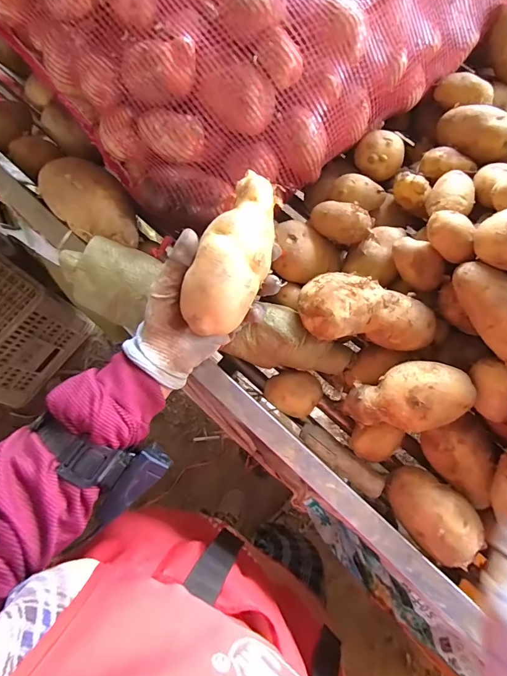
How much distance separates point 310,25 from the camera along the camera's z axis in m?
0.324

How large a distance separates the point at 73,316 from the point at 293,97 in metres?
1.111

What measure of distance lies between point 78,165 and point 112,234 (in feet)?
0.315

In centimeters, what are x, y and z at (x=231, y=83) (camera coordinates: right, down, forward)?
(-2.1, -24.7, 33.4)

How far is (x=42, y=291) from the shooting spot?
1.072m

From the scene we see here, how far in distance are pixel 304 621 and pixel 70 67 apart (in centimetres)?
73.6

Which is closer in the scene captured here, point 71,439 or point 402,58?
point 71,439

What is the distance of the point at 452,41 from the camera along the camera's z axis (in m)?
0.406

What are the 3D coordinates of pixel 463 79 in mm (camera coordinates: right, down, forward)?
(266, -329, 418)

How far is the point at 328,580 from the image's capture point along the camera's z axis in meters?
1.170

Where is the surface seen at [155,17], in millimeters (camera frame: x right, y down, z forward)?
(-91, -303, 325)

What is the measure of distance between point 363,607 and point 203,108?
1.335 metres

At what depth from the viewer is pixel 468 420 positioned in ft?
1.257

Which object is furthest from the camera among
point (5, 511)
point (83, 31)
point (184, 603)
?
point (83, 31)

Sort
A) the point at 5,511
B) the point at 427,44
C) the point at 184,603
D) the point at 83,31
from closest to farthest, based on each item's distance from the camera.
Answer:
the point at 184,603 → the point at 5,511 → the point at 83,31 → the point at 427,44

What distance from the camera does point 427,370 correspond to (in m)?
0.356

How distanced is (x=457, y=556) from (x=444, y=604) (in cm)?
4.6

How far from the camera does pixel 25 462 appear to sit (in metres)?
0.311

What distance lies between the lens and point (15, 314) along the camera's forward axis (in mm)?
1063

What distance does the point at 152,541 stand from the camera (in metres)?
0.418

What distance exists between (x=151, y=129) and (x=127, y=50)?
0.071 metres

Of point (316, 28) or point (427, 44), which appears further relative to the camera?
point (427, 44)
